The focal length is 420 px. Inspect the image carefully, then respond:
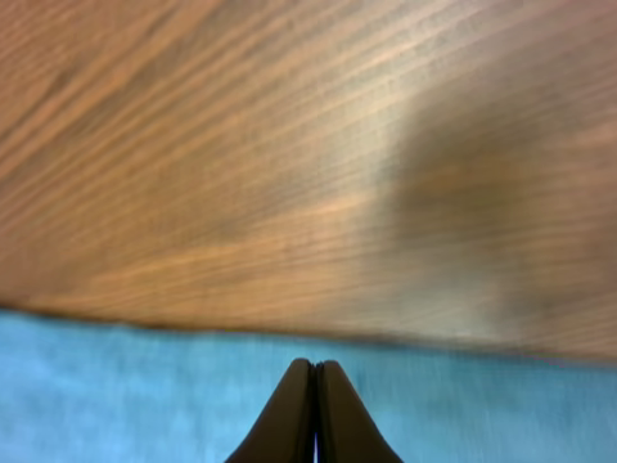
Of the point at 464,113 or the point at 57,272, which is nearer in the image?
the point at 464,113

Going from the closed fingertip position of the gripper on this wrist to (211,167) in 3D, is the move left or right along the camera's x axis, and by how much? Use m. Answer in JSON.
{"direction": "left", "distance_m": 0.054}

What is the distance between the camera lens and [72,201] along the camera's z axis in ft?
0.865

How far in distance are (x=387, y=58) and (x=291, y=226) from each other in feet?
0.318

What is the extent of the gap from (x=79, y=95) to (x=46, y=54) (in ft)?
0.096

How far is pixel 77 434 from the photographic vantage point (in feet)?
1.072

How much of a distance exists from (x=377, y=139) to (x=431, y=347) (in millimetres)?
115

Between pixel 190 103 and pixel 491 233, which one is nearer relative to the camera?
pixel 491 233

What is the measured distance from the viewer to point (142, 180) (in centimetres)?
24.5

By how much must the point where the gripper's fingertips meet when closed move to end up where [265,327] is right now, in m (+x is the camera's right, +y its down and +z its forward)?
(-0.027, 0.023, 0.156)

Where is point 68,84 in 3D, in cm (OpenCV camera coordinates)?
(-13.9, -8.5, 24.1)

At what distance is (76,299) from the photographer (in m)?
0.287

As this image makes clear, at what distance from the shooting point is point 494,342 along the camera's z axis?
214mm

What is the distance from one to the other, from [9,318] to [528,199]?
13.98 inches

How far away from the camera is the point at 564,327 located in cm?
20.2

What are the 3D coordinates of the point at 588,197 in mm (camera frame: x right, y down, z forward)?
(125, -15, 183)

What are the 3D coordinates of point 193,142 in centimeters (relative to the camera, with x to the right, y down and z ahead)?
(-6.3, -4.9, 22.9)

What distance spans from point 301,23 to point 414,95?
0.208 ft

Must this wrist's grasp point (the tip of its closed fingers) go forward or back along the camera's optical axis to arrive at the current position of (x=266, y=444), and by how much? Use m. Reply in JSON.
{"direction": "back", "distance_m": 0.037}

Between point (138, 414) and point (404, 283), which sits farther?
point (138, 414)

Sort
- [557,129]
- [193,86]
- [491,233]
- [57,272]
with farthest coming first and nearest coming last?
[57,272] → [193,86] → [491,233] → [557,129]

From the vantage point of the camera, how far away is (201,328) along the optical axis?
264mm

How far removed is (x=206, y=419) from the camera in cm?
28.6

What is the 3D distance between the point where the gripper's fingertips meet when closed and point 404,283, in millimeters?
134

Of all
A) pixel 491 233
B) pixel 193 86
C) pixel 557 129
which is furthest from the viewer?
pixel 193 86

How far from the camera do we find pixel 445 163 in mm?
196

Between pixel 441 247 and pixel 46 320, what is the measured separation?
277mm
